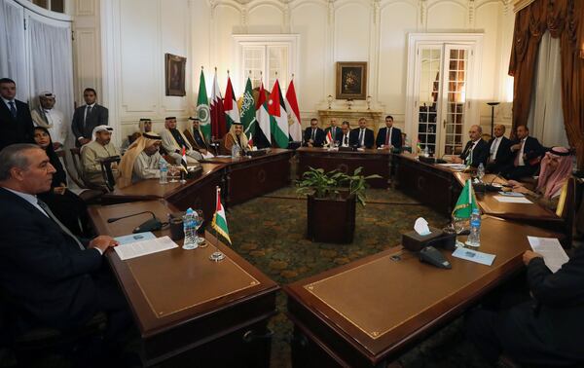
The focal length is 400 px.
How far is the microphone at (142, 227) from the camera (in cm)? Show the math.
Edges: (108, 223), (159, 218)
Actual size parallel to the image plane: about 31.5 cm
Size in the image = sqrt((159 - 108)^2 + (223 - 218)^2) = 51 px
Depth = focal length * actual size / size in the image = 400 * 31.5 / 51 = 247.1 cm
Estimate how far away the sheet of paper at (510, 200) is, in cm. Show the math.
Edges: (494, 198), (530, 200)
Actual size parallel to the image plane: about 31.4 cm
Size in the image = sqrt((530 - 494)^2 + (200 - 198)^2) = 36 px
Depth = focal length * actual size / size in the image = 400 * 31.4 / 36 = 348.9 cm
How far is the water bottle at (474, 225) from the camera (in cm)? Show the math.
Edges: (474, 208), (472, 247)
Actual size parallel to the image plane: about 23.1 cm
Size in the image = sqrt((474 - 472)^2 + (247 - 208)^2) = 39 px
Depth = focal length * actual size / size in the image = 400 * 23.1 / 39 = 236.9 cm
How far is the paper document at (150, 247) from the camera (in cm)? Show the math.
Edges: (116, 254), (174, 241)
Actual size parallel to the image plane: about 32.2 cm
Size in the image = sqrt((174 - 116)^2 + (254 - 241)^2) = 59 px
Depth = focal length * actual size / size in the image = 400 * 32.2 / 59 = 218.3 cm
